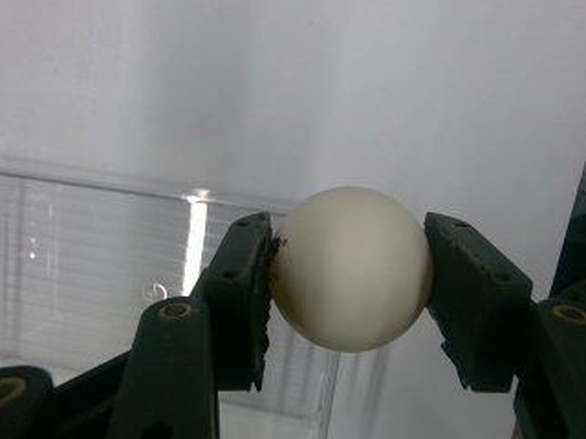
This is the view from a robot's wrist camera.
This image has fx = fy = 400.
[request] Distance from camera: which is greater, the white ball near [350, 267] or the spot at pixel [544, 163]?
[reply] The spot at pixel [544, 163]
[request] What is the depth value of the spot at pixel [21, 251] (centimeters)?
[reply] About 29.7 cm
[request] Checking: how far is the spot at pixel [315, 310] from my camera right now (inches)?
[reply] About 3.0 in
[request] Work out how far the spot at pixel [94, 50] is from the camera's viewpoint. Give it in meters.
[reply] About 0.262 m
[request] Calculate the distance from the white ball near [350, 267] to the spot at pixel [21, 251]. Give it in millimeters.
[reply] About 304 mm
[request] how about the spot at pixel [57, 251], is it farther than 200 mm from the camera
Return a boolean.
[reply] True
